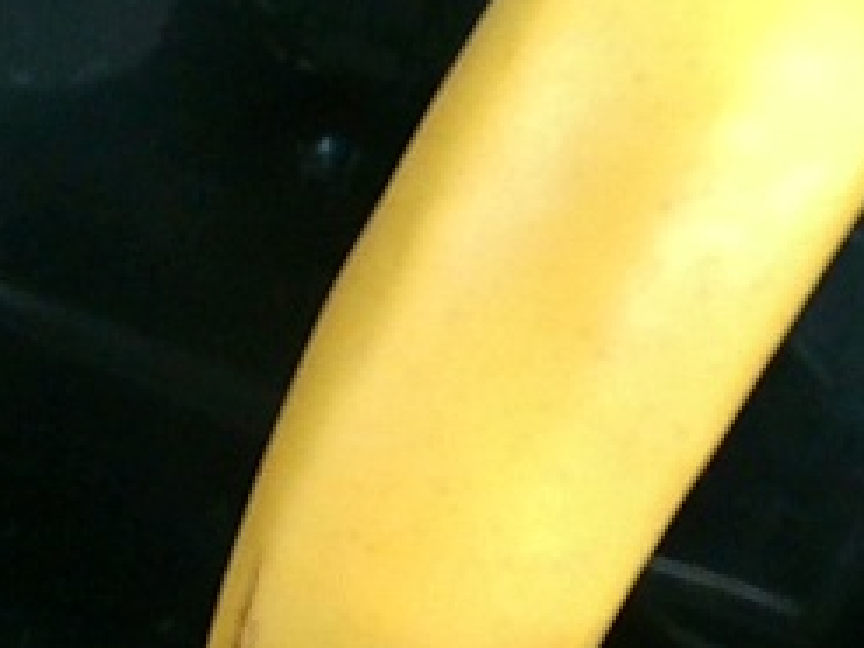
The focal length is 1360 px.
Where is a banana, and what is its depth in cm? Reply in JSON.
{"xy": [536, 555], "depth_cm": 11.6}
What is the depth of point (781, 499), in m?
0.195
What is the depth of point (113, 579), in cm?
21.5
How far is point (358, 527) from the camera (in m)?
0.116
